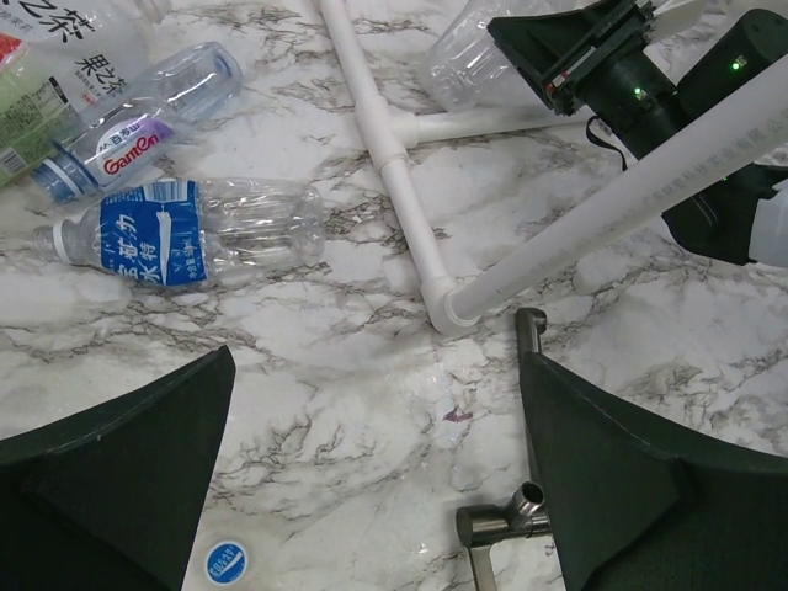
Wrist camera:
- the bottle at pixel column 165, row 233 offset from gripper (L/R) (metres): 0.167 to the left
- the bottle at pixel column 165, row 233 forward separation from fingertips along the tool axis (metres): 0.189
